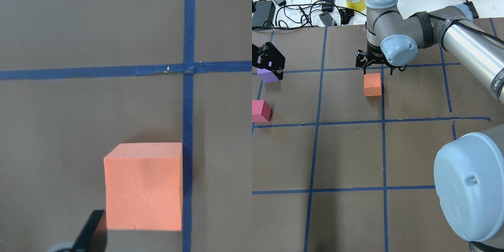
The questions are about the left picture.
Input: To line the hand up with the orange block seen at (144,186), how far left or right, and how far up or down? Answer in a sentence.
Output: The sideways and vertical offset from the gripper's axis to the orange block seen at (144,186) is 2.4 centimeters left and 1.0 centimeters up.
